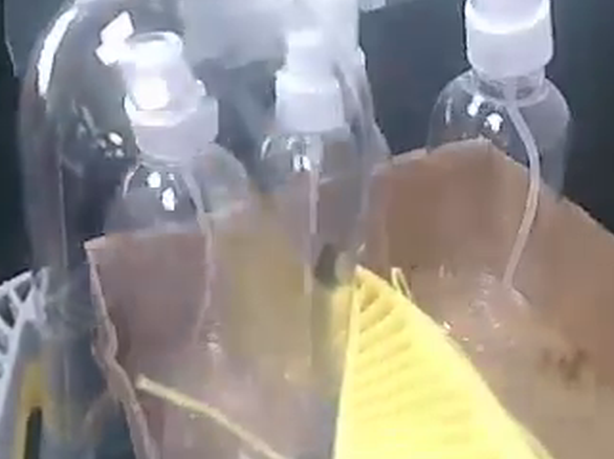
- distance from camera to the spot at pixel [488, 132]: 25 cm
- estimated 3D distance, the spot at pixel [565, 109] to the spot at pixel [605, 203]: 15 cm
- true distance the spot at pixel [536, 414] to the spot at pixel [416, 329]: 20 cm
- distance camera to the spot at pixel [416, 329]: 11 cm
